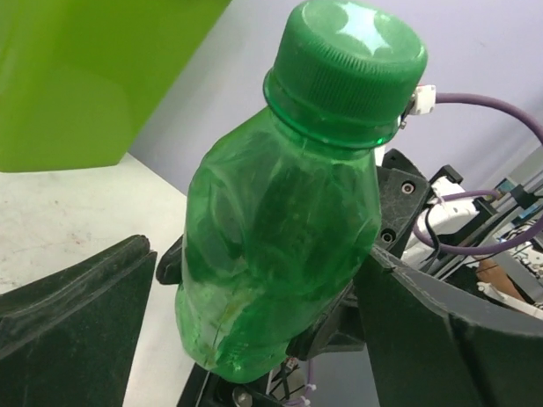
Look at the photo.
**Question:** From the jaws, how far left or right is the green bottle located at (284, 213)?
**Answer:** 1 cm to the right.

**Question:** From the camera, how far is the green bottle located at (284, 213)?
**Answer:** 9 cm.

